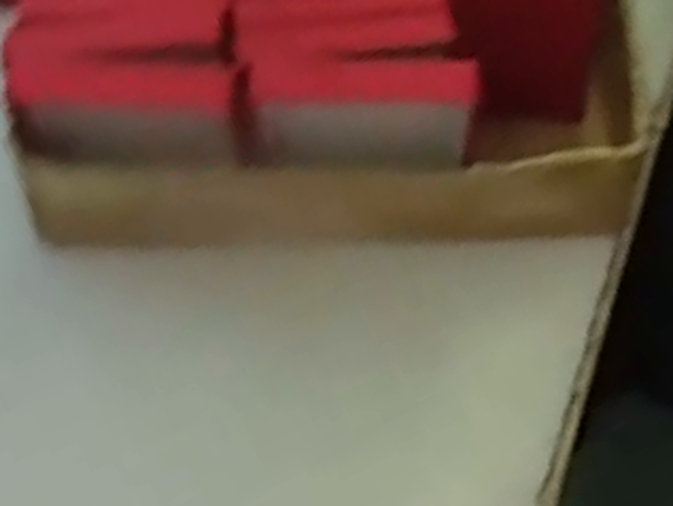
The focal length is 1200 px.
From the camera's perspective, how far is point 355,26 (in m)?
0.499

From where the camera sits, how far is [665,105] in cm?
60.2

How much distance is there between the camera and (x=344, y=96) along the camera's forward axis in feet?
1.583

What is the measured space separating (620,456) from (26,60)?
0.930m

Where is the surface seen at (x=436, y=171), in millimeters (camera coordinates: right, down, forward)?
(43, -35, 507)

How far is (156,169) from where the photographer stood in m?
0.507

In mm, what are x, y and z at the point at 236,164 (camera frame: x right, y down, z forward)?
(-42, -37, 504)

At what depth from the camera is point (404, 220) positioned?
51.5 cm

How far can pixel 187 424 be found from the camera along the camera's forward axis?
0.478 m

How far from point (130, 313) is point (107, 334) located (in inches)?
0.51

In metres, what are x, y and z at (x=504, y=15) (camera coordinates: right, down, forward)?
(0.074, -0.104, 0.520)

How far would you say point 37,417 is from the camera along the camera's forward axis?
492 mm

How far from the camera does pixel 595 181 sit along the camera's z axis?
0.519 m

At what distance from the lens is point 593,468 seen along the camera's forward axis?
4.102 ft

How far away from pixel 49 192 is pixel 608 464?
87.1cm

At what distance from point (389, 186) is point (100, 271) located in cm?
13.0
